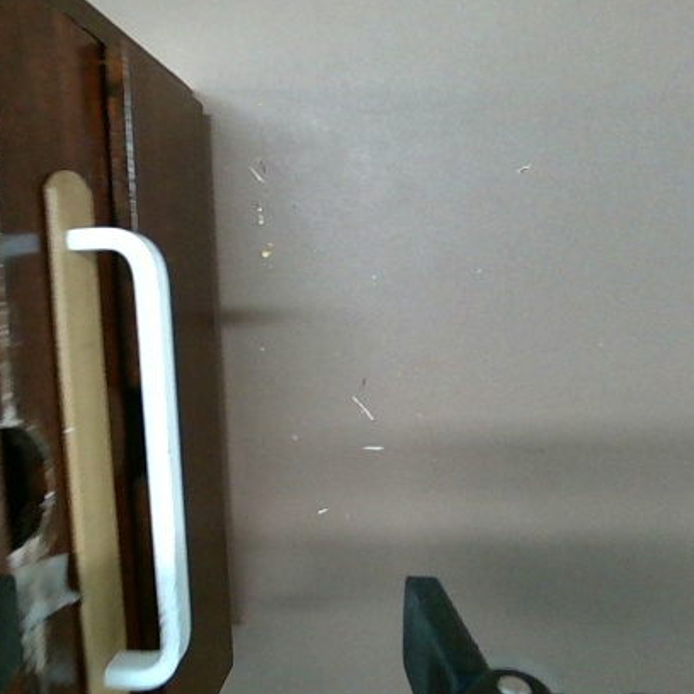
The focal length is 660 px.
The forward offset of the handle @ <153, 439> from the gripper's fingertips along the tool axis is six centimetres.
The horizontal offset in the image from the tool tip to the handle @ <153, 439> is two centimetres left.
